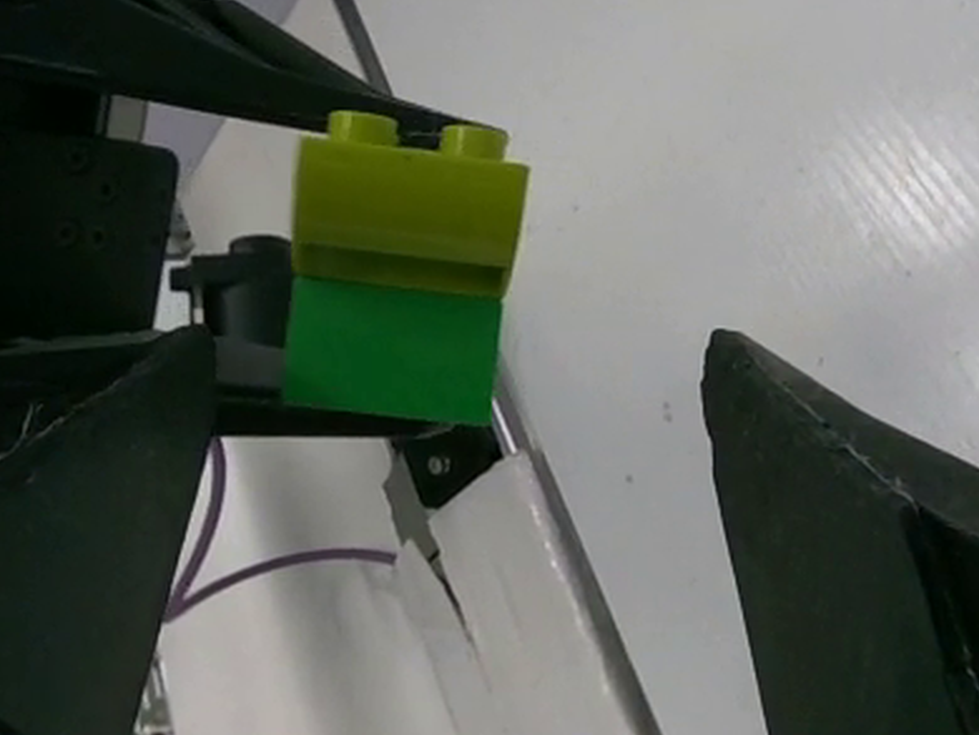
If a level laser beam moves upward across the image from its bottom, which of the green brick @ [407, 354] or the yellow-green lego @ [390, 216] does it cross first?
The green brick.
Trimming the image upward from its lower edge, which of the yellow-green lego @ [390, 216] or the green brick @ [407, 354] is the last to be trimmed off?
The yellow-green lego.
